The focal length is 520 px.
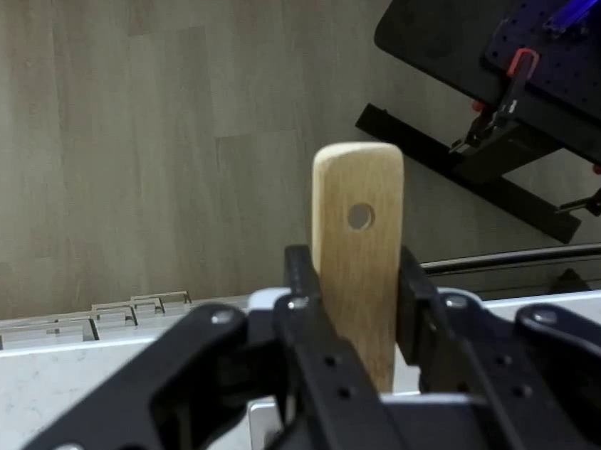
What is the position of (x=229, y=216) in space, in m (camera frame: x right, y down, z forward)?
(-0.203, -0.024, 1.475)

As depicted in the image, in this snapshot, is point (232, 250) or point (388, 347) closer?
point (388, 347)

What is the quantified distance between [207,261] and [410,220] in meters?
0.575

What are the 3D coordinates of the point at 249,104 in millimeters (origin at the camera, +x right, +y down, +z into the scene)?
(-148, -348, 1493)

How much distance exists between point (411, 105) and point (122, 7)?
889 mm

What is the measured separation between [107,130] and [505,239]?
1159 millimetres

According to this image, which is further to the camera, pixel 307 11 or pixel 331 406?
pixel 307 11

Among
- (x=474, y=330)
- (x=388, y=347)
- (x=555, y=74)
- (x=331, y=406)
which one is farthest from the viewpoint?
(x=555, y=74)

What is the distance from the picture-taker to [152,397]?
0.301 ft

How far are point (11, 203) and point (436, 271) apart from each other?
4.156ft

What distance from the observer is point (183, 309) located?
3.327 ft

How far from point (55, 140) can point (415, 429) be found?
1603 mm

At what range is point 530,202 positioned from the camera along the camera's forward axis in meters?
1.377

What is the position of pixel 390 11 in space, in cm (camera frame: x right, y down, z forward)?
(12.2, -29.6, 73.6)

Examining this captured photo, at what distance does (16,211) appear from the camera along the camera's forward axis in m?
1.466

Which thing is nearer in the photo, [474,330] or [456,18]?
[474,330]

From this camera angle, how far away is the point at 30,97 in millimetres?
1487

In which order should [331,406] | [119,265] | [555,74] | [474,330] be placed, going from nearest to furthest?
[331,406] < [474,330] < [555,74] < [119,265]

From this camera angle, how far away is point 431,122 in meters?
1.487

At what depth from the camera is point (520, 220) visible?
4.821 ft

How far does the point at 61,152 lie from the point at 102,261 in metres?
0.346

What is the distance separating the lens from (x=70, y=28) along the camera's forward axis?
1495 mm

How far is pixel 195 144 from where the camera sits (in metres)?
1.488
